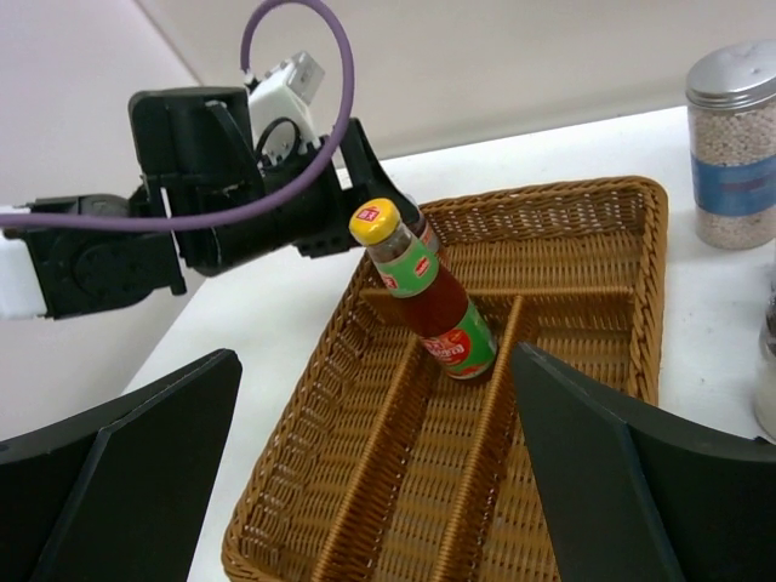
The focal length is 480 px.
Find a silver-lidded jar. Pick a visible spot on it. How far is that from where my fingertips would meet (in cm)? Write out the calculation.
Where the fingertips would meet: at (373, 357), depth ≈ 14.9 cm
Silver-lidded jar: at (731, 84), depth ≈ 30.1 cm
Ahead = object depth - fingertip depth = 30.1 - 14.9 = 15.2 cm
Right of the fingertips ≈ 22.4 cm
Down from the fingertips ≈ -15.4 cm
Distance = √(ahead² + right² + down²) = √(15.2² + 22.4² + (-15.4)²) = 31.1 cm
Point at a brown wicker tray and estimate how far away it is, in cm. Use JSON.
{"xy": [392, 475], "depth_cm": 38.1}
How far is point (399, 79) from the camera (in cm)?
69.9
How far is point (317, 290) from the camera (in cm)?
63.6
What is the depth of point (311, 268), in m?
0.68
